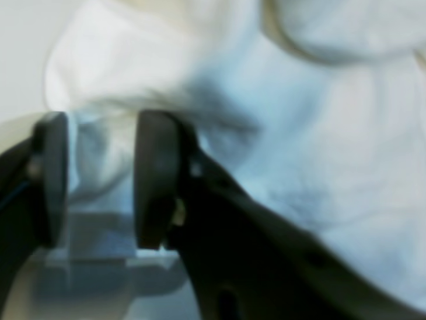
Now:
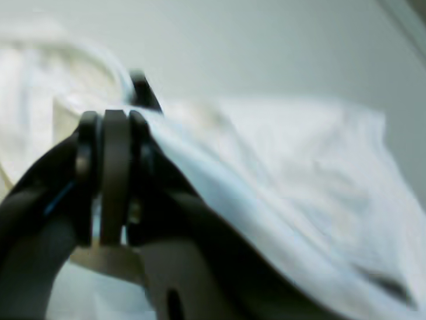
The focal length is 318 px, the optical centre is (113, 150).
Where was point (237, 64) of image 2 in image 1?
out of view
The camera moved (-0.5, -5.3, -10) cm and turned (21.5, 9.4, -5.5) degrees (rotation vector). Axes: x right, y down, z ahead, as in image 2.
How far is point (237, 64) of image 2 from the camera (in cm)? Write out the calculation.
In image 1: out of view, so can't triangulate
Estimated depth ≈ 30.0 cm
